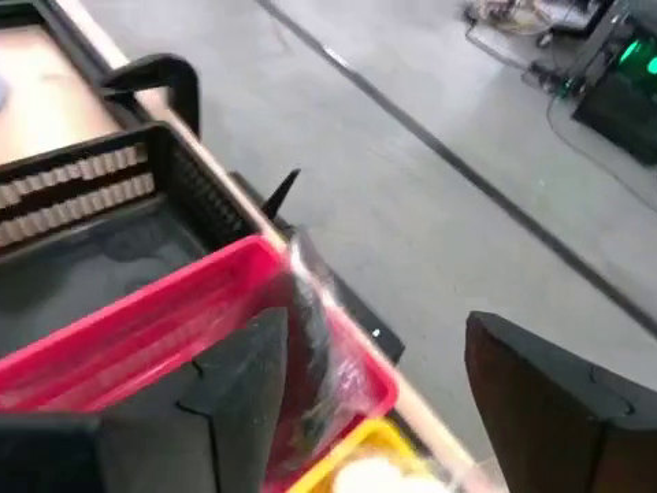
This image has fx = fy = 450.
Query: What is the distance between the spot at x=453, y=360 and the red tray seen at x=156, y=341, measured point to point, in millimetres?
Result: 1170 mm
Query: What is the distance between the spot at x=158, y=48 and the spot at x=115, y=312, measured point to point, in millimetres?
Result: 2068 mm
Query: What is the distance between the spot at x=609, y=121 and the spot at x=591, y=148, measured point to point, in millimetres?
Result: 212 mm
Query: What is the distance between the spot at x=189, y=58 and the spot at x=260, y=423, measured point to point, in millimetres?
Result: 2143 mm
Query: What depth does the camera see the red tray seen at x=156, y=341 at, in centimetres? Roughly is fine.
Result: 23 cm
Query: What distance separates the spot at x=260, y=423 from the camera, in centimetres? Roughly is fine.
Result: 8 cm
